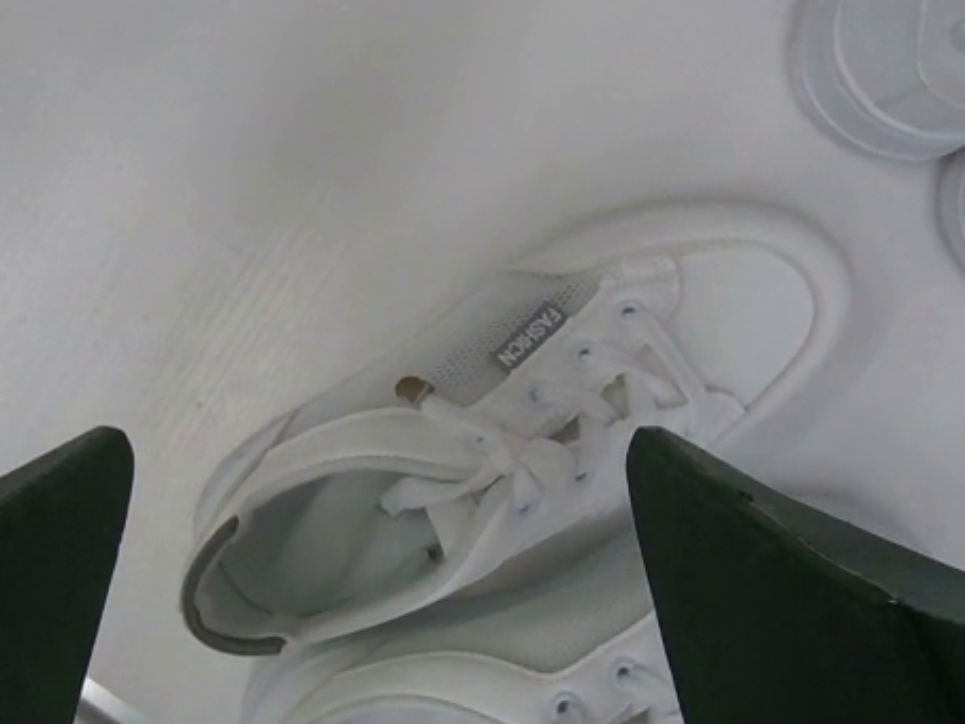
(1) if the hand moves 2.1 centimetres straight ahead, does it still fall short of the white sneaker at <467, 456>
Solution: yes
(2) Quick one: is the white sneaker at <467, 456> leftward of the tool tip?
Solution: no
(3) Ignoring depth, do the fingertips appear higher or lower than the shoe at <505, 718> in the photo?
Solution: higher
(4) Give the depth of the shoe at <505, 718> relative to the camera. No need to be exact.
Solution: approx. 23 centimetres
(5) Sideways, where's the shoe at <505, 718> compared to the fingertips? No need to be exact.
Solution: 3 centimetres right
